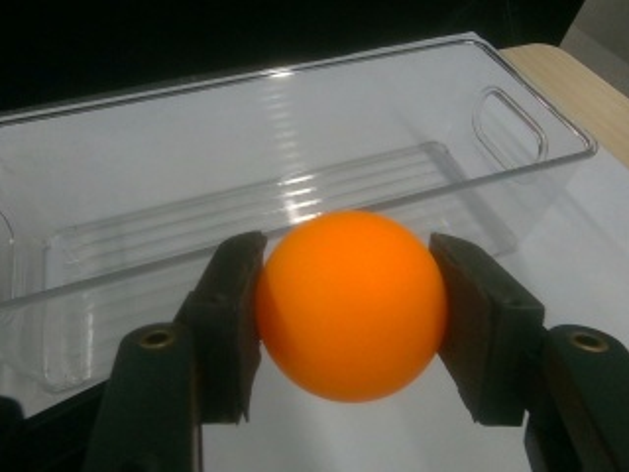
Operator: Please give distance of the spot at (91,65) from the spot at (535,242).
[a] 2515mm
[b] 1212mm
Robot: [b]
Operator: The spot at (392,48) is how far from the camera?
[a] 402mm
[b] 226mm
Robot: [b]
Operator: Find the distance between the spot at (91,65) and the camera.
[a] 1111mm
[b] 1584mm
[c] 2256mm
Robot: [a]
